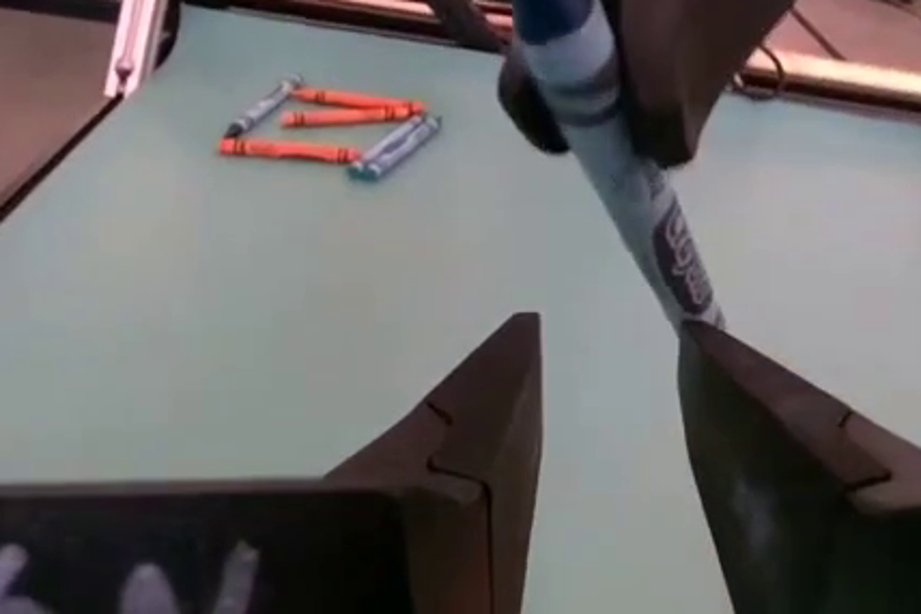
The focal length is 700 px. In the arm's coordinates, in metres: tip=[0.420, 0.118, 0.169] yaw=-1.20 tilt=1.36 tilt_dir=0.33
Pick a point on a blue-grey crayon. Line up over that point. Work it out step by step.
Blue-grey crayon: pixel (562, 33)
Spot straight below the gripper: (622, 347)
Gap right in the picture ≈ -0.018 m
Gap up in the picture ≈ -0.013 m (measured in the arm's xy plane; from this camera angle, the point appears above the landing spot)
Picture right, in the arm's axes = (cos(yaw), sin(yaw)) = (cos(-1.20), sin(-1.20)) = (0.362, -0.932)
Picture up, in the arm's axes = (-sin(yaw), cos(yaw)) = (0.932, 0.362)
Move = gap right × picture right + gap up × picture up = -0.018 × (0.362, -0.932) + (-0.013) × (0.932, 0.362) = (-0.019, 0.012) m
Target = tip + move = (0.420, 0.118) + (-0.019, 0.012) = (0.401, 0.130) m
Length of the move = √((-0.019)² + 0.012²) = 0.022 m
Lined up to begin with (within 0.02 m)? 0.022 ≥ 0.02, so no
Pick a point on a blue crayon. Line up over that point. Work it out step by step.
Blue crayon: pixel (377, 164)
Spot straight below the gripper: (622, 347)
Gap right in the picture ≈ -0.099 m
Gap up in the picture ≈ 0.302 m
Picture right, in the arm's axes = (cos(yaw), sin(yaw)) = (cos(-1.20), sin(-1.20)) = (0.362, -0.932)
Picture up, in the arm's axes = (-sin(yaw), cos(yaw)) = (0.932, 0.362)
Move = gap right × picture right + gap up × picture up = -0.099 × (0.362, -0.932) + 0.302 × (0.932, 0.362) = (0.246, 0.202) m
Target = tip + move = (0.420, 0.118) + (0.246, 0.202) = (0.666, 0.320) m
Length of the move = √(0.246² + 0.202²) = 0.318 m
Lined up to begin with (within 0.02 m)? 0.318 ≥ 0.02, so no
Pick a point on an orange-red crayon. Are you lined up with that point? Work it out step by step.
Orange-red crayon: pixel (334, 154)
Spot straight below the gripper: (622, 347)
Gap right in the picture ≈ -0.127 m
Gap up in the picture ≈ 0.308 m
Picture right, in the arm's axes = (cos(yaw), sin(yaw)) = (cos(-1.20), sin(-1.20)) = (0.362, -0.932)
Picture up, in the arm's axes = (-sin(yaw), cos(yaw)) = (0.932, 0.362)
Move = gap right × picture right + gap up × picture up = -0.127 × (0.362, -0.932) + 0.308 × (0.932, 0.362) = (0.241, 0.230) m
Target = tip + move = (0.420, 0.118) + (0.241, 0.230) = (0.661, 0.348) m
Length of the move = √(0.241² + 0.230²) = 0.333 m
Lined up (within 0.02 m)? 0.333 ≥ 0.02, so no
